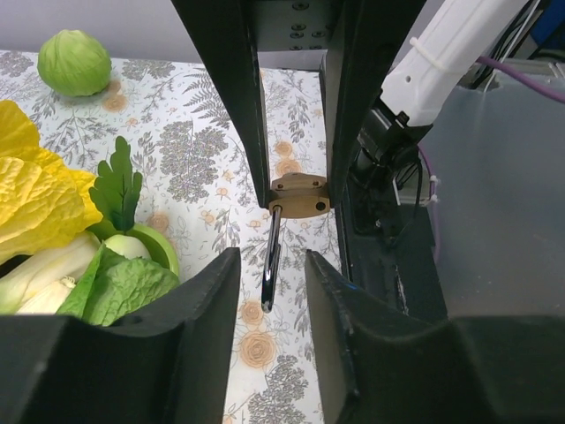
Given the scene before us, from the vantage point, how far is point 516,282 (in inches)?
18.38

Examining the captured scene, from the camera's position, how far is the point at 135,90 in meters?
0.573

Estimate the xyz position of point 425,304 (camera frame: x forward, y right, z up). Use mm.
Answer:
(435, 189, -113)

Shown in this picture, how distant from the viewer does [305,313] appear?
41.6cm

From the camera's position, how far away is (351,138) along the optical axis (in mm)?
143

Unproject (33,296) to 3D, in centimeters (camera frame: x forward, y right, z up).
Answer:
(30.4, -21.5, -7.2)

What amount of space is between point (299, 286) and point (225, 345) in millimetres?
323

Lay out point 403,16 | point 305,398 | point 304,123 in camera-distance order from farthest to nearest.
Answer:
point 304,123 > point 305,398 > point 403,16

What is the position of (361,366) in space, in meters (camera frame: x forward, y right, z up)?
(0.060, 0.015, -0.026)

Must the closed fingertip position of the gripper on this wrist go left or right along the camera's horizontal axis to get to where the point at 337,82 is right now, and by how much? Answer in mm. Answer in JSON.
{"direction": "right", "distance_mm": 25}

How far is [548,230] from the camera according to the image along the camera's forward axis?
516 millimetres

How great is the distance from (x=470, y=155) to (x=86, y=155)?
0.606 m

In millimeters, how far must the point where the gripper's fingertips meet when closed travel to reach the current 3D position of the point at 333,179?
45

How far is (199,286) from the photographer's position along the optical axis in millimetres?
99

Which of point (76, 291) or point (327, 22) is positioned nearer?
point (327, 22)

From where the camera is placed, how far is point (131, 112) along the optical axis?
21.58 inches

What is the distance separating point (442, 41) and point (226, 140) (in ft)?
1.048

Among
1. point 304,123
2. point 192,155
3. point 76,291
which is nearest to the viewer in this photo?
point 76,291

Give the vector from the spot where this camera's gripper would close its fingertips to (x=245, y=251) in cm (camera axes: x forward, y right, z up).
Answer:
(29.9, -3.7, -2.9)

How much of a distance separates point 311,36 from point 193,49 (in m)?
0.553

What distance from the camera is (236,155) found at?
1.725 feet

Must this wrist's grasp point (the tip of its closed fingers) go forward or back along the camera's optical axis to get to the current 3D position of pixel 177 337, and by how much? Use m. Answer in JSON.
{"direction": "back", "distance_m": 0.089}

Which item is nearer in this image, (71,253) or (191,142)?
(71,253)

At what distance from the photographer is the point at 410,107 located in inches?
14.76

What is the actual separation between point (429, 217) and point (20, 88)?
0.669 meters

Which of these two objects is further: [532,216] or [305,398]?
[532,216]

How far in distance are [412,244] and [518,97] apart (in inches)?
17.04
